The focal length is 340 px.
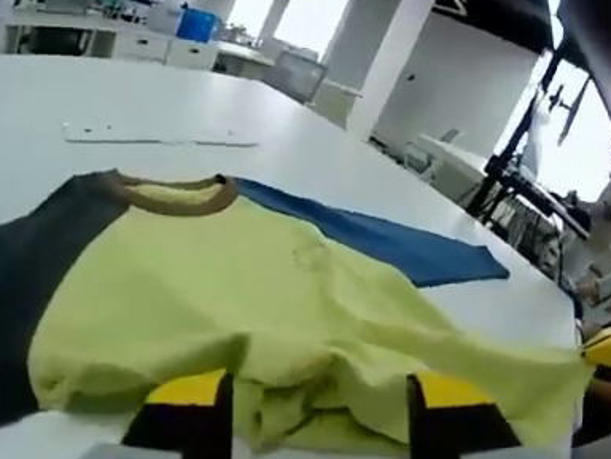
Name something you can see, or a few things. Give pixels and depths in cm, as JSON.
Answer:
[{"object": "garment", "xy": [271, 300], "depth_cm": 23.5}]

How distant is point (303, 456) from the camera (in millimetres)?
142

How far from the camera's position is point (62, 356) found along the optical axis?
125 mm

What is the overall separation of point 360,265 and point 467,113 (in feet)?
16.116

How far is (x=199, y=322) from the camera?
0.191 meters

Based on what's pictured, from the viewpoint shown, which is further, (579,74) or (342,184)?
(579,74)

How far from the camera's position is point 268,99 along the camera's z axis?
90.3 cm

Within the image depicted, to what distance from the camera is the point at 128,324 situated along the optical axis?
0.166 meters

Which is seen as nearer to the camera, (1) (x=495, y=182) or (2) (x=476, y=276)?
(2) (x=476, y=276)

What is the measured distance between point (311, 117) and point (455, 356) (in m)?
0.811

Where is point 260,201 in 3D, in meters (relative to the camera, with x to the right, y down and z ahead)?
(-0.048, -0.029, 0.351)

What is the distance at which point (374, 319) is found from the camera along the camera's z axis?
23.8cm

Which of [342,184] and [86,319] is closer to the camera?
[86,319]

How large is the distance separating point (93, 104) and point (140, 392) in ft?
1.549

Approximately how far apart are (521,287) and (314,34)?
576.7cm

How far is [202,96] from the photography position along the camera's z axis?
2.216 feet

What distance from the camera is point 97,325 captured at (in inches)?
6.07

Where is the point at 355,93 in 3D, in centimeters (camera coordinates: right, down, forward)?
(56.5, -156.0, 359.1)
